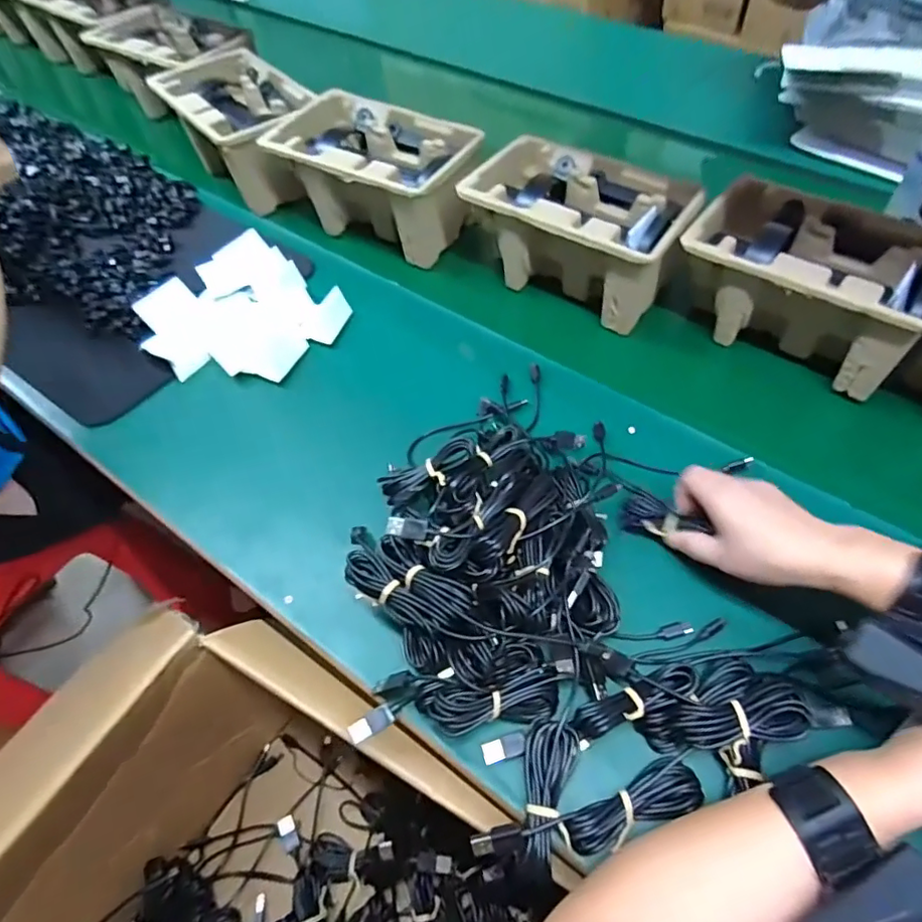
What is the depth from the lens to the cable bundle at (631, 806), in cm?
35.1
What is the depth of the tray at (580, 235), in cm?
61.9
